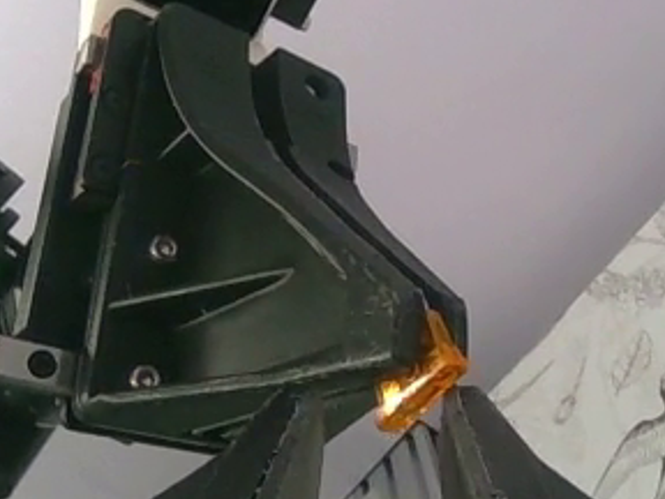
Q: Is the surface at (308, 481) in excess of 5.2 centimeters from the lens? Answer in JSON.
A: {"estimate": true}
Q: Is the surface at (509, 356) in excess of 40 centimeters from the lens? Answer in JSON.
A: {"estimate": true}
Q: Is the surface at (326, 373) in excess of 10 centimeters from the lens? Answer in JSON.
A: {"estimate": true}
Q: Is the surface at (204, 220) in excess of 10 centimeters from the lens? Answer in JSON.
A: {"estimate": true}
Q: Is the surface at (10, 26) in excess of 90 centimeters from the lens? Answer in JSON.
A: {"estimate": false}
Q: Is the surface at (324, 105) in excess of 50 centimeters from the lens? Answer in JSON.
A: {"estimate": false}
